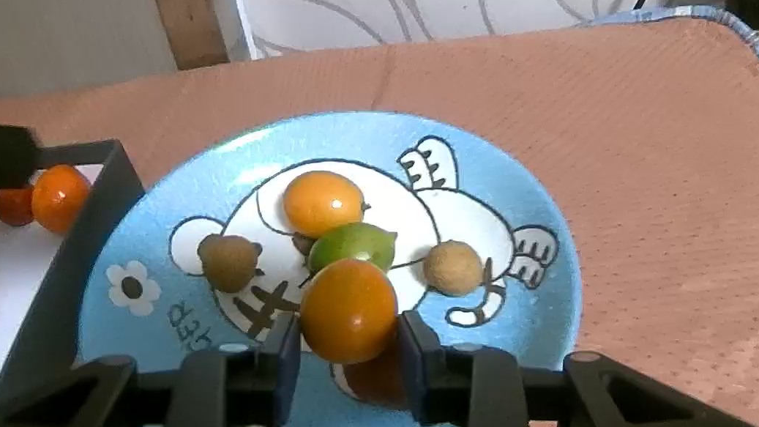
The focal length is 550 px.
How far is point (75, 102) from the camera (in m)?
0.417
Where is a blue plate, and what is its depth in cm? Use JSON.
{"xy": [431, 182], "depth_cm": 26.8}
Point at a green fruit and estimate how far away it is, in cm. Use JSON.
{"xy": [362, 242], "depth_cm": 22.8}
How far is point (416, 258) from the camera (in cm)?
24.5
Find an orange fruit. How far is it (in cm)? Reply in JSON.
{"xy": [350, 302], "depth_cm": 13.4}
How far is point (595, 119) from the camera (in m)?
0.310
